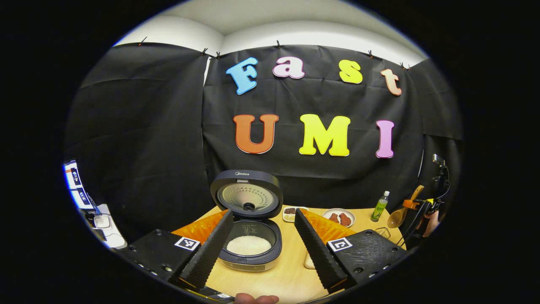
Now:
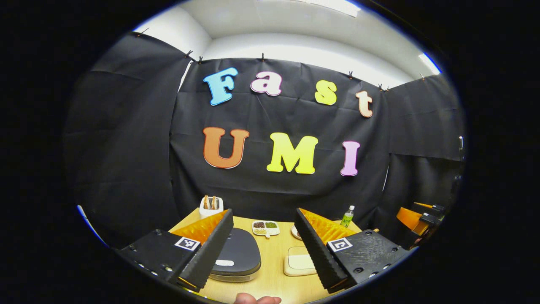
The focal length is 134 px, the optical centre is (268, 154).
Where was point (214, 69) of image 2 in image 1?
[234, 61]
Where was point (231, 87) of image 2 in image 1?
[254, 75]
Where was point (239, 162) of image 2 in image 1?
[271, 146]
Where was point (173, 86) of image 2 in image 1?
[198, 82]
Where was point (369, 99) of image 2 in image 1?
[395, 77]
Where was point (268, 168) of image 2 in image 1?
[301, 151]
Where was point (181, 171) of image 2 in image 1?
[215, 160]
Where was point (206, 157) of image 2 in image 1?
[238, 144]
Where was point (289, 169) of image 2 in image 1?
[322, 152]
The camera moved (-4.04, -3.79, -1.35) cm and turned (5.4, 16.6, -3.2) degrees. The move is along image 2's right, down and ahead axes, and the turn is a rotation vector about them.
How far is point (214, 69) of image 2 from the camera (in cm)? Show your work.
Same point in image 1: (234, 61)
Lens distortion: too large to triangulate
Estimated depth ≈ 82.0 cm
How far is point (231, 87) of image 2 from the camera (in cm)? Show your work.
Same point in image 1: (254, 75)
Lens distortion: too large to triangulate
Estimated depth ≈ 83.9 cm
